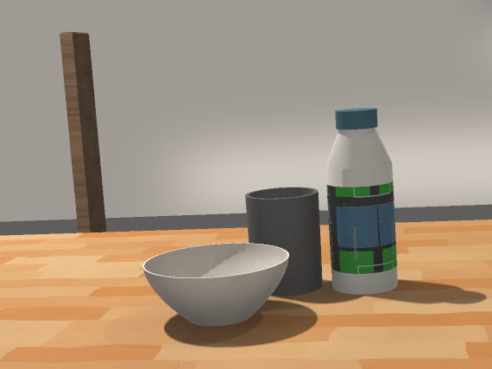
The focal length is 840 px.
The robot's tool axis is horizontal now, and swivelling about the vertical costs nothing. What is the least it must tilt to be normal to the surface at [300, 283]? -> About 1°
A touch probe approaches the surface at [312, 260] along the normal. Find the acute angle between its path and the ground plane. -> About 1°
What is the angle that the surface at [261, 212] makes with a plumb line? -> About 0°
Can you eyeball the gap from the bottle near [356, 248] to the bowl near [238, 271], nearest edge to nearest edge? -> About 4 cm
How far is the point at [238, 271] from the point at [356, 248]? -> About 9 cm
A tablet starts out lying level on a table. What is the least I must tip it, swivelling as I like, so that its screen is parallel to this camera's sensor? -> About 82°
